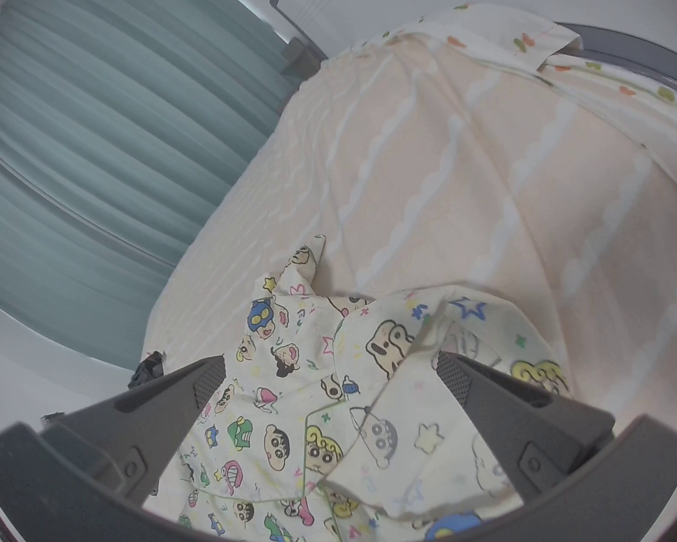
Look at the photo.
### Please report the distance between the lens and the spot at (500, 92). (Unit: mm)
I'd estimate 139 millimeters.

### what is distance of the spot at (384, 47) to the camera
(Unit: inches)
9.1 inches, roughly.

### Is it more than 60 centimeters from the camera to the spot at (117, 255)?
yes

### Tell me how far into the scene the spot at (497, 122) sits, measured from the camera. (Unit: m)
Somewhere near 0.142 meters.

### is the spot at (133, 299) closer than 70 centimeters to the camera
no

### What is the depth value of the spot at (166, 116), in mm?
It's roughly 901 millimeters from the lens.

